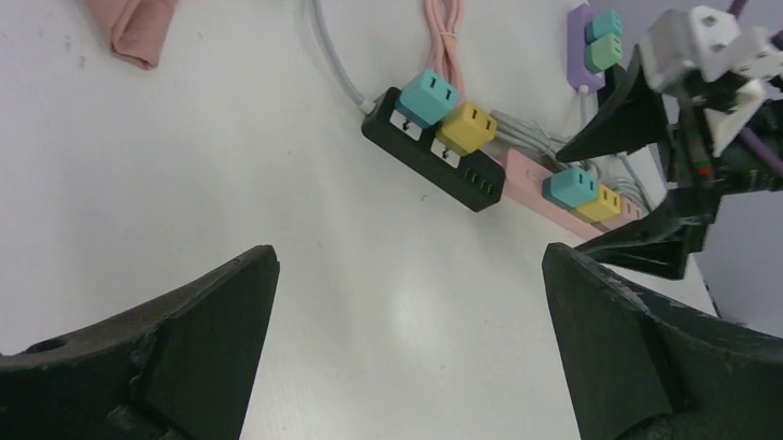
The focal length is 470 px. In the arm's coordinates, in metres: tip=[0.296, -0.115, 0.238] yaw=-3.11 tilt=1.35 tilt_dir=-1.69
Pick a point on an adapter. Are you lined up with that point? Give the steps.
Adapter: pixel (470, 176)
Where the gripper would land if lowered vertically: (238, 335)
Gap right in the picture ≈ 0.198 m
Gap up in the picture ≈ 0.165 m
Picture right, in the arm's axes = (cos(yaw), sin(yaw)) = (cos(-3.11), sin(-3.11)) = (-1.000, -0.032)
Picture up, in the arm's axes = (-sin(yaw), cos(yaw)) = (0.032, -1.000)
Move = gap right × picture right + gap up × picture up = 0.198 × (-1.000, -0.032) + 0.165 × (0.032, -1.000) = (-0.193, -0.171) m
New position = tip + move = (0.296, -0.115) + (-0.193, -0.171) = (0.103, -0.286) m
Distance to move = √((-0.193)² + (-0.171)²) = 0.258 m
Lined up (within 0.02 m)? 0.258 ≥ 0.02, so no
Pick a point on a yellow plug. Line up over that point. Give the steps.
Yellow plug: pixel (466, 132)
Where the gripper would land if lowered vertically: (238, 335)
Gap right in the picture ≈ 0.167 m
Gap up in the picture ≈ 0.187 m
Picture right, in the arm's axes = (cos(yaw), sin(yaw)) = (cos(-3.11), sin(-3.11)) = (-1.000, -0.032)
Picture up, in the arm's axes = (-sin(yaw), cos(yaw)) = (0.032, -1.000)
Move = gap right × picture right + gap up × picture up = 0.167 × (-1.000, -0.032) + 0.187 × (0.032, -1.000) = (-0.161, -0.192) m
New position = tip + move = (0.296, -0.115) + (-0.161, -0.192) = (0.135, -0.307) m
Distance to move = √((-0.161)² + (-0.192)²) = 0.251 m
Lined up before the move (within 0.02 m)? 0.251 ≥ 0.02, so no
